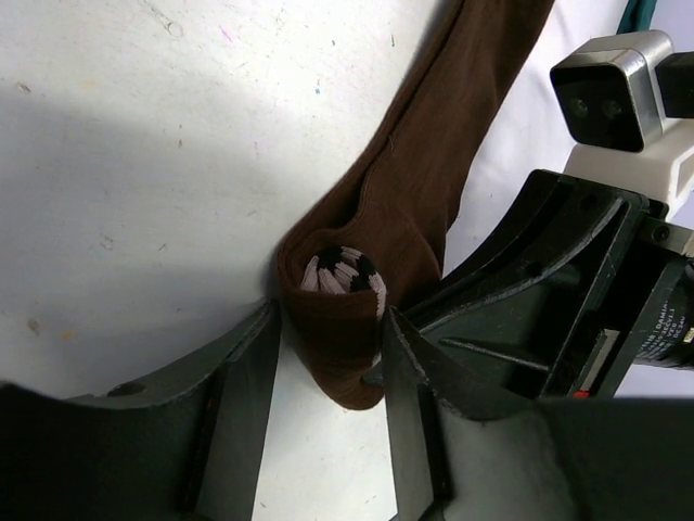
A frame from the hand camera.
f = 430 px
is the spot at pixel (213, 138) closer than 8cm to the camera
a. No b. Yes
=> a
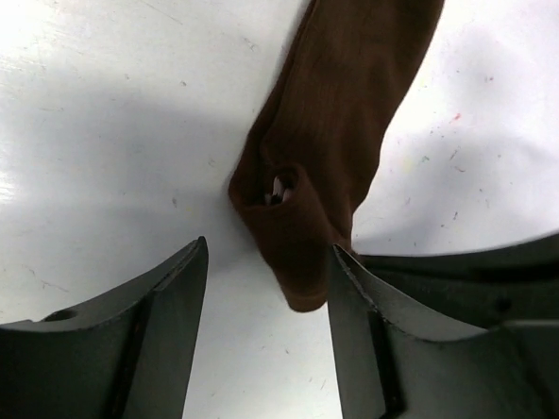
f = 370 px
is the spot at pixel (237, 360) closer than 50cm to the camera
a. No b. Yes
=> b
